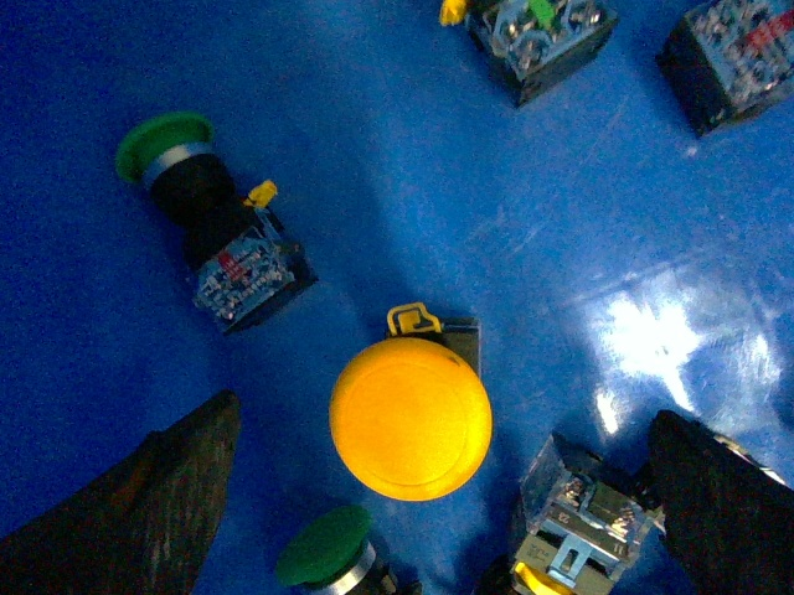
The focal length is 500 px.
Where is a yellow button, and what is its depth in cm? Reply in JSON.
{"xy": [411, 418], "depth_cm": 10.8}
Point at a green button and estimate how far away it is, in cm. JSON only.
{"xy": [325, 543], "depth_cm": 17.2}
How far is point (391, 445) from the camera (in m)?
0.108
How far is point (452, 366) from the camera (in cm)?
10.7
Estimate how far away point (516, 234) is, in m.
0.176
